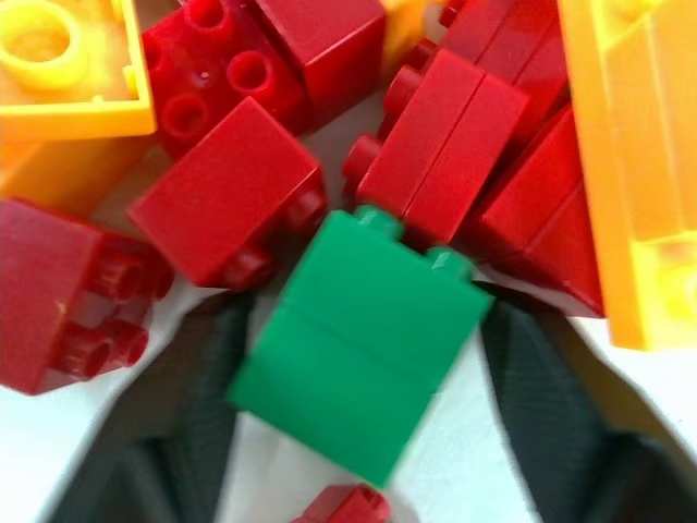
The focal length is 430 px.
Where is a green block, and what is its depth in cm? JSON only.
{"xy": [362, 340], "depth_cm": 7.7}
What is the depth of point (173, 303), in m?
0.102
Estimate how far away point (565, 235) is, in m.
0.078
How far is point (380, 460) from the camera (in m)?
0.077
